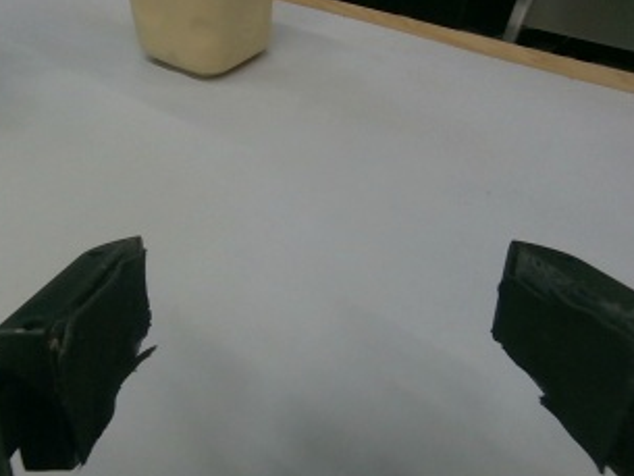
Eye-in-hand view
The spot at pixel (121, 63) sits 0.33 metres from the camera.
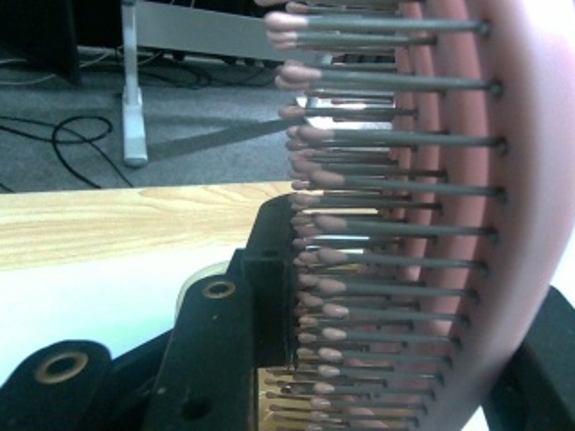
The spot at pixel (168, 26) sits 1.38 metres from the camera.
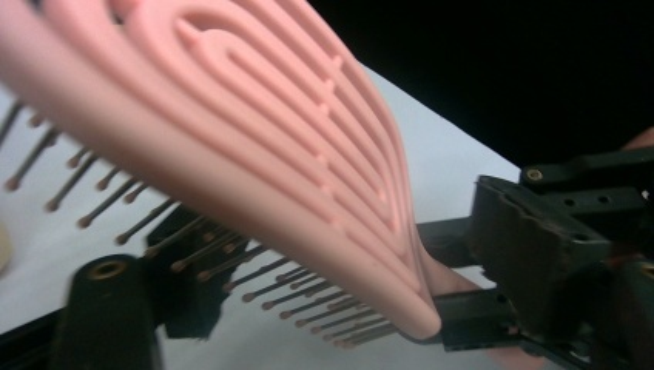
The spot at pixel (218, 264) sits 0.10 metres from the camera.
